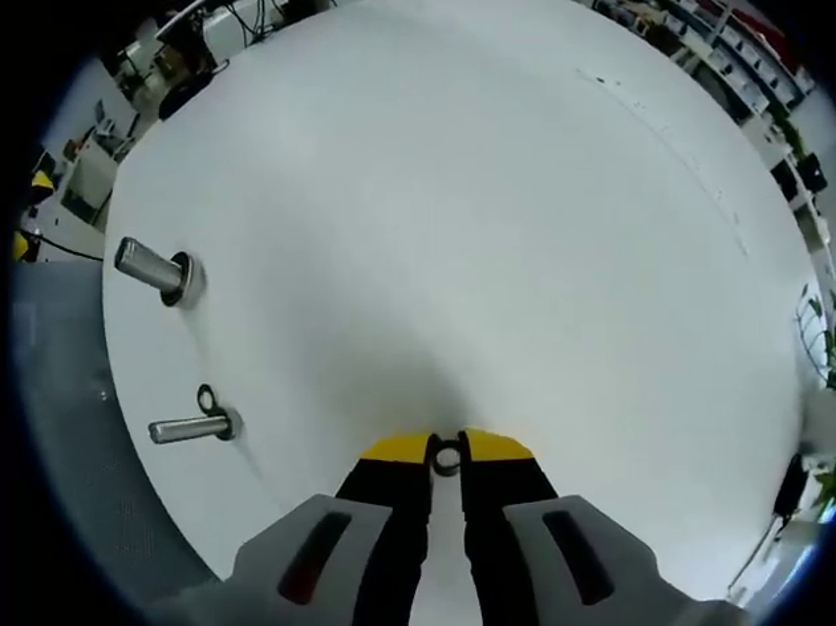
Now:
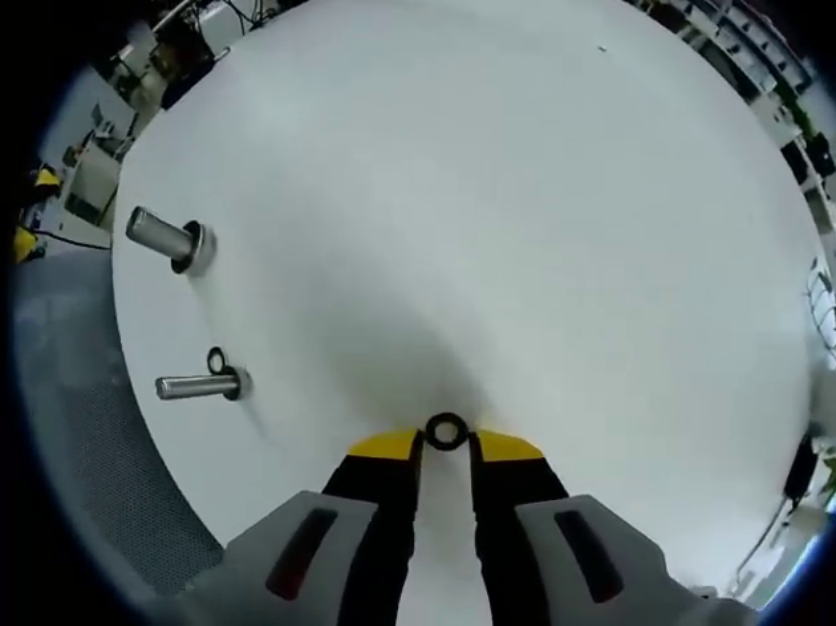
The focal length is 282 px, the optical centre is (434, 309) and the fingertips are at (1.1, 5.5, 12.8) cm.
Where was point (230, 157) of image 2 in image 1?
[223, 181]
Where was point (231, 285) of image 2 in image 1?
[222, 318]
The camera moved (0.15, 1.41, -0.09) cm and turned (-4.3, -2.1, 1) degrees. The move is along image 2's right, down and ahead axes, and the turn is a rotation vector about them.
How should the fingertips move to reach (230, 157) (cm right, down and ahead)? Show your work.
Match in image 1: (223, 181)
Lens distortion: too large to triangulate
Depth by eye: about 15.8 cm
Right of the camera: about -16.5 cm
Down from the camera: about -12.4 cm
Offset = (right, down, depth) - fingertips = (-16.5, -12.4, 15.8) - (1.1, 5.5, 12.8) = (-17.6, -17.9, 3.0) cm
Would closing now pinch that exact spot? no
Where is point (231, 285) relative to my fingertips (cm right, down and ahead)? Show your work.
Match in image 1: (222, 318)
Lens distortion: too large to triangulate
Depth by eye: about 14.0 cm
Right of the camera: about -12.4 cm
Down from the camera: about -1.5 cm
Offset = (right, down, depth) - fingertips = (-12.4, -1.5, 14.0) - (1.1, 5.5, 12.8) = (-13.5, -7.0, 1.2) cm
Would closing now pinch that exact spot? no
